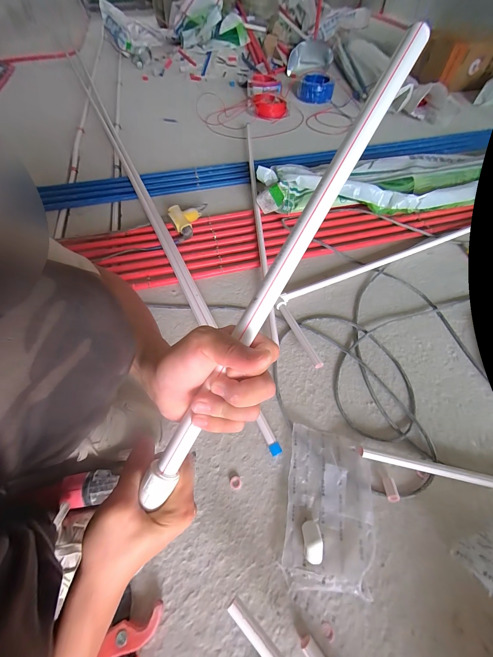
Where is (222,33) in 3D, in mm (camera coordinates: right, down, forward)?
(-172, -2084, 1750)

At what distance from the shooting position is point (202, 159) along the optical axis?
145.0cm

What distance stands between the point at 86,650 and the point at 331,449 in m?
0.427

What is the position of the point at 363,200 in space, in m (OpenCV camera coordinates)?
(0.388, -0.425, 0.820)

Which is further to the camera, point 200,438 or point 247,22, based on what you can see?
point 247,22

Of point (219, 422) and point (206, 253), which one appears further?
point (206, 253)

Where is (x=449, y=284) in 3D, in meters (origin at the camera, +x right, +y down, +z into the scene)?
(0.606, -0.132, 0.739)

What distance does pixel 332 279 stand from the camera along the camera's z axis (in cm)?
73.0

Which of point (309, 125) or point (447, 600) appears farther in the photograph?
point (309, 125)

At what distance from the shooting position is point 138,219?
2.934 feet

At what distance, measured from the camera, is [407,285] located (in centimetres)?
73.6

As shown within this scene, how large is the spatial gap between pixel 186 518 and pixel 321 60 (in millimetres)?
2627

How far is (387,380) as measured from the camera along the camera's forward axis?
1.921ft

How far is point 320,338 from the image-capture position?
645 millimetres

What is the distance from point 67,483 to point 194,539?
23.7cm

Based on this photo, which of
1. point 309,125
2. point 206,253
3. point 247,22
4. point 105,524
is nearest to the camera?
point 105,524

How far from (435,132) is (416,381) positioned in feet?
5.095

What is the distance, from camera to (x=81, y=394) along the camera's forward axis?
0.180 m

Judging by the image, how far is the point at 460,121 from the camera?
4.263ft

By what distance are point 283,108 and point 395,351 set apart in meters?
1.470

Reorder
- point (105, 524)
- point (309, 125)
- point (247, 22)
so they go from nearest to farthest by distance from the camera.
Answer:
point (105, 524)
point (309, 125)
point (247, 22)

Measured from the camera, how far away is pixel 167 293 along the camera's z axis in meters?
0.728

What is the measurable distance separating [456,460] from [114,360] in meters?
0.655
